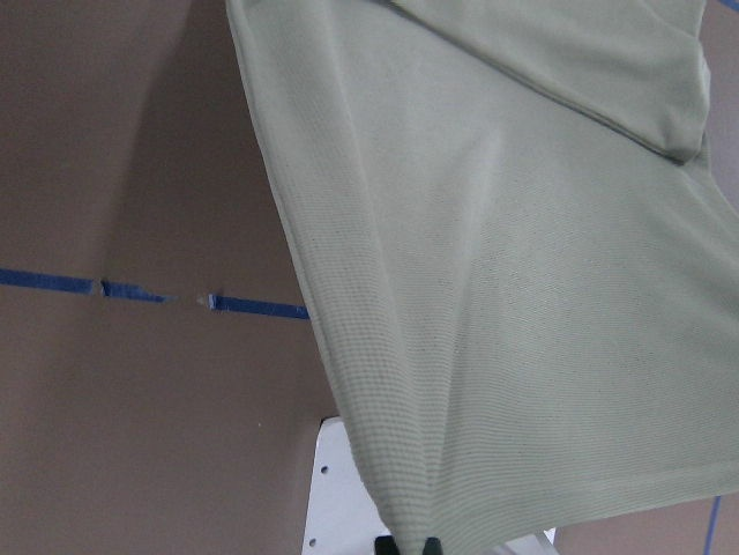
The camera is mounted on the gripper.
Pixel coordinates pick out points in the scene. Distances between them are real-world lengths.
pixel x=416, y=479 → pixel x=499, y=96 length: 34.2 centimetres.
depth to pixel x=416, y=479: 16.1 centimetres.
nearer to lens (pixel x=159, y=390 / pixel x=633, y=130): Pixel x=159, y=390.
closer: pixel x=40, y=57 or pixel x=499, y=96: Pixel x=40, y=57.
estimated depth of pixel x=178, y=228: 37.1 centimetres.
